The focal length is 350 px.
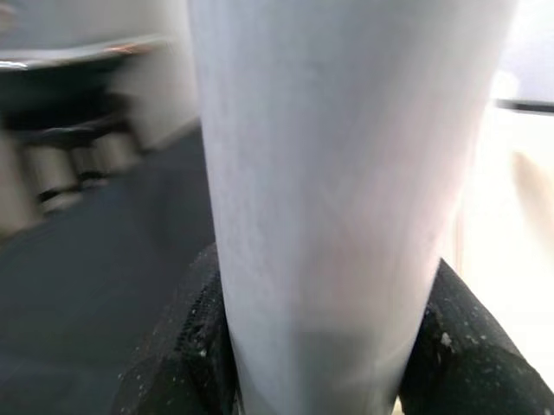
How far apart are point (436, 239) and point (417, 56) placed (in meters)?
0.028

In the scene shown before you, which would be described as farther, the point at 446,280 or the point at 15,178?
the point at 15,178

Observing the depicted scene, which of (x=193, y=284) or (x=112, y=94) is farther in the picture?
(x=112, y=94)

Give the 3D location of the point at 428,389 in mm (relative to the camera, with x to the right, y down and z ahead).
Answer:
(27, 33, 61)

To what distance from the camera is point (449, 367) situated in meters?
0.058

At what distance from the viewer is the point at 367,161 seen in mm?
49

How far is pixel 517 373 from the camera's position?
5.4 cm

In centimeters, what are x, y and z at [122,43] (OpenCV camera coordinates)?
(-33.9, -35.2, 76.4)

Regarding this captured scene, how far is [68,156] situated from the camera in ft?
2.816

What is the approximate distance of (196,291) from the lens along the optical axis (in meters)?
0.066

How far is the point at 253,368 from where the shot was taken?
0.062 metres

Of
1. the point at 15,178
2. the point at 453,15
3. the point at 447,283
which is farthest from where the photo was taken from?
the point at 15,178

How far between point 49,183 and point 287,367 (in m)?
0.976

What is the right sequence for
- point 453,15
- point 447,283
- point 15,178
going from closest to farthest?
point 453,15 → point 447,283 → point 15,178

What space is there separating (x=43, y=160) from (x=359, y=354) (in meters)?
0.971

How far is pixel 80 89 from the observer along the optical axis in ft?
2.597

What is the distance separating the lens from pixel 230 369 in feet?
0.215

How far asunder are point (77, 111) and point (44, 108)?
0.221 feet

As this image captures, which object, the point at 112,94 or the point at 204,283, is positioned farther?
the point at 112,94

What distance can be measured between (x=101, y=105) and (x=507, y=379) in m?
0.914

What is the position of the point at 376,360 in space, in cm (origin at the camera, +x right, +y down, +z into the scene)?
(1.6, 2.6, 5.7)

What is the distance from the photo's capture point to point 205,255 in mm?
75

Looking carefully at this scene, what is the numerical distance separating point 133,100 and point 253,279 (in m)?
0.931
